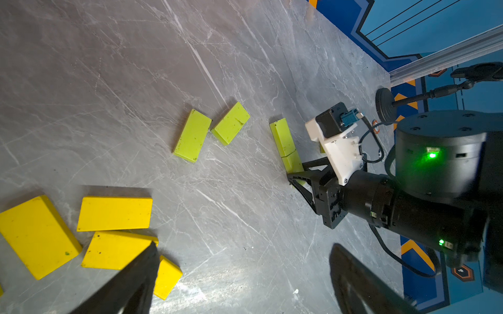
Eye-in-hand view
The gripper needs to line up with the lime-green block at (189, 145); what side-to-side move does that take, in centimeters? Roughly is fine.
To be in line with the lime-green block at (189, 145), the fingertips should slide 7 cm to the left.
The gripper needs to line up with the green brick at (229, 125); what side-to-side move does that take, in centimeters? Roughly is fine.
To be in line with the green brick at (229, 125), the fingertips should slide 2 cm to the left.
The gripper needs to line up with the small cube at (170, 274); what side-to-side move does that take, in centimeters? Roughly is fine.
To be in line with the small cube at (170, 274), the fingertips should slide 8 cm to the left.
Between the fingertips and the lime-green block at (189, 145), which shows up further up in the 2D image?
The lime-green block at (189, 145) is further up in the 2D image.
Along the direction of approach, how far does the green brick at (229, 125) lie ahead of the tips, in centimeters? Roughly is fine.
The gripper's remaining advance to be level with the green brick at (229, 125) is 18 cm.
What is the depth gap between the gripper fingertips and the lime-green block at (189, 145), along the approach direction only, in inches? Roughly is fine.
Along the gripper's pointing direction, the lime-green block at (189, 145) lies ahead of the fingertips by 6 in.
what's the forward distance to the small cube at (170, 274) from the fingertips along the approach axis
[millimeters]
In the gripper's forward direction, the gap from the tips to the small cube at (170, 274) measures 57 mm.
